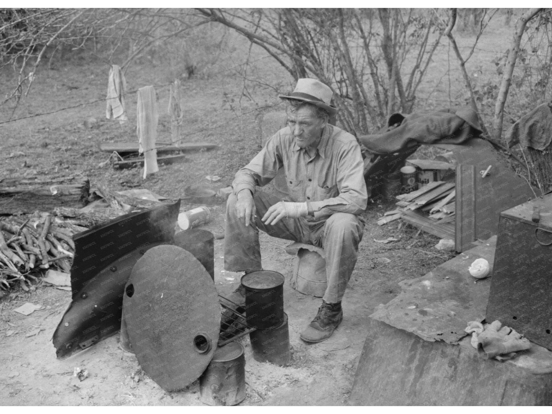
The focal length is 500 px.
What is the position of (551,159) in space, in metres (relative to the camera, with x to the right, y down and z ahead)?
(2.40, -0.41, 4.45)

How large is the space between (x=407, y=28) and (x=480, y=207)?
124 inches

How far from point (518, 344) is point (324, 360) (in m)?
1.25

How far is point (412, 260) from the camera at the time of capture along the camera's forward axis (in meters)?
4.87

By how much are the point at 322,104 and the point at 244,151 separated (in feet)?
15.0

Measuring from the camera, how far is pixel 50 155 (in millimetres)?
8341

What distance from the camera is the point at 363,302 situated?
407cm

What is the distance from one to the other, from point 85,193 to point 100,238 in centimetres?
276

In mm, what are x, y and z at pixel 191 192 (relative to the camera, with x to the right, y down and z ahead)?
(-1081, -187, 6435)

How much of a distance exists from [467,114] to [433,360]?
3080mm

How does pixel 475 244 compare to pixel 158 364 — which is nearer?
pixel 158 364

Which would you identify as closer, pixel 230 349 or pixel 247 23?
pixel 230 349

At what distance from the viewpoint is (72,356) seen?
3378 millimetres

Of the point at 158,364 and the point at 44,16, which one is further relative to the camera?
the point at 44,16

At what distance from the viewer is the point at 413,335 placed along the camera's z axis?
2.74 m

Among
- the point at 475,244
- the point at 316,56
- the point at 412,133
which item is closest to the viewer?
the point at 475,244

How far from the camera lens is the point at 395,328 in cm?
282

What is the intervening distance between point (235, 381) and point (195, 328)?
1.24ft

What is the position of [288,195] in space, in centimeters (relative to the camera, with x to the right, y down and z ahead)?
(10, -10, 431)

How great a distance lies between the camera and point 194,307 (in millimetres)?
2939

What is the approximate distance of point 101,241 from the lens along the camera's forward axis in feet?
10.6

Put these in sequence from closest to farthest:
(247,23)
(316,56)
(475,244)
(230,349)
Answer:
(230,349) < (475,244) < (316,56) < (247,23)

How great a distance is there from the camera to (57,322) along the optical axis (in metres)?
3.85
